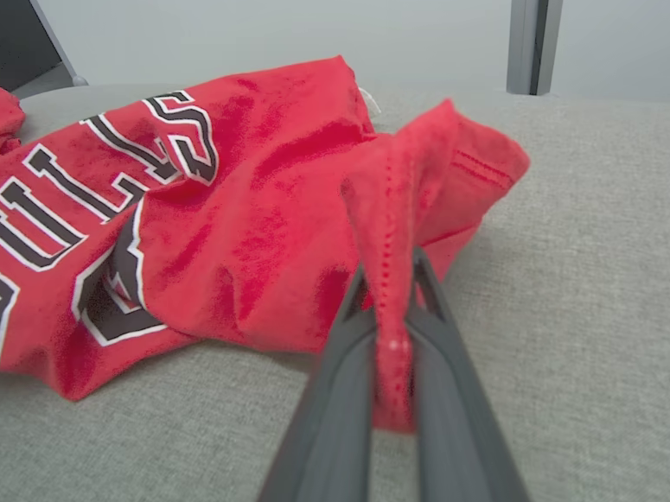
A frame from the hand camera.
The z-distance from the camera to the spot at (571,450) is 0.125 meters.
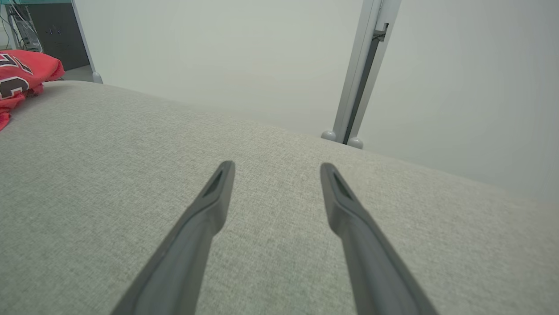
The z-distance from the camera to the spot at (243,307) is 0.114 meters.
